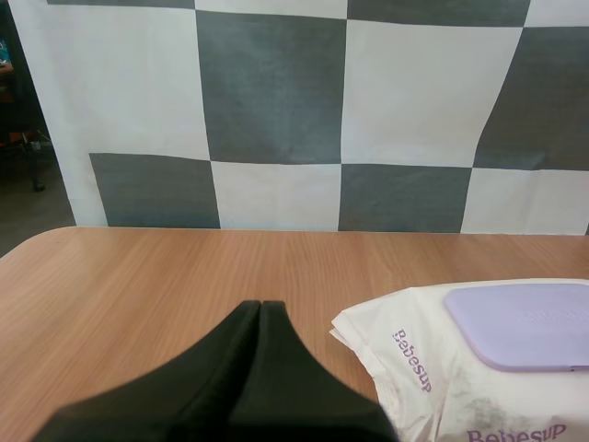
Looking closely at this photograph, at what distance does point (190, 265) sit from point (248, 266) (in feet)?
0.21

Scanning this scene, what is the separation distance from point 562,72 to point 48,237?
0.61 metres

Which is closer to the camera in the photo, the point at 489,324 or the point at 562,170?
the point at 489,324

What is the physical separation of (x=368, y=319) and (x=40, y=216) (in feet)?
7.76

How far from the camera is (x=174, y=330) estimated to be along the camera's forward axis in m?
0.31

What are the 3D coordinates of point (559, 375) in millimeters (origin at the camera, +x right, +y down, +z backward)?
(134, 81, -185)

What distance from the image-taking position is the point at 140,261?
1.328 feet

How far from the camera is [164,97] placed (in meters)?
0.39

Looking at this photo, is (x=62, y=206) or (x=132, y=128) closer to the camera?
(x=132, y=128)

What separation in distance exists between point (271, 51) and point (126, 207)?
270 mm

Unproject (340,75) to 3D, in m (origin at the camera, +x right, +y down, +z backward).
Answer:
(0.041, -0.150, -0.370)

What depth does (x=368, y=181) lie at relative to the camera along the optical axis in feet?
1.39

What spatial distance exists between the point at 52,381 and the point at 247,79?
320mm

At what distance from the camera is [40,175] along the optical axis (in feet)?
8.47

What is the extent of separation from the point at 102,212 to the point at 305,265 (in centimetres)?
28.2

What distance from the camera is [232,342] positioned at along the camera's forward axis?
0.09 meters

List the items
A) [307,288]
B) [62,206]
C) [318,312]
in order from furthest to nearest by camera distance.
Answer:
1. [62,206]
2. [307,288]
3. [318,312]

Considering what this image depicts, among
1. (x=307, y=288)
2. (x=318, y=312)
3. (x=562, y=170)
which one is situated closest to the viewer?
(x=318, y=312)

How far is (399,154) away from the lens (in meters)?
0.41

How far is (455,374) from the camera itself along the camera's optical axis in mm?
193

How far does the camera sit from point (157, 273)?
1.269 ft

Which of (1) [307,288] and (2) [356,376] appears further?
(1) [307,288]

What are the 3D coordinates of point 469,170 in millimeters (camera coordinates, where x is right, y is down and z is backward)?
(195, -57, -412)
